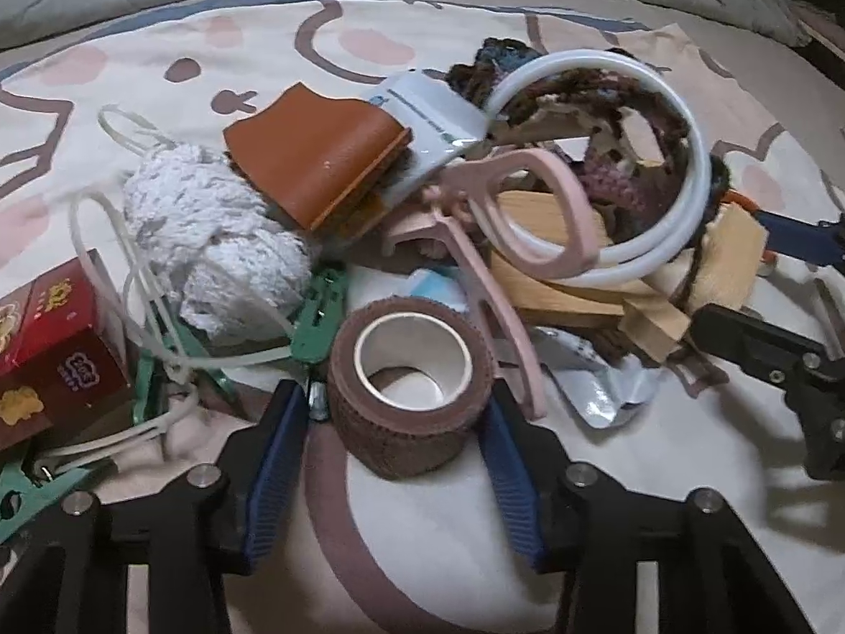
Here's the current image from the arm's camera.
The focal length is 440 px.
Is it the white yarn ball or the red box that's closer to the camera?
the red box
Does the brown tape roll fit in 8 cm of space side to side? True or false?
true
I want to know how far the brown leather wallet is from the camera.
13.8 cm
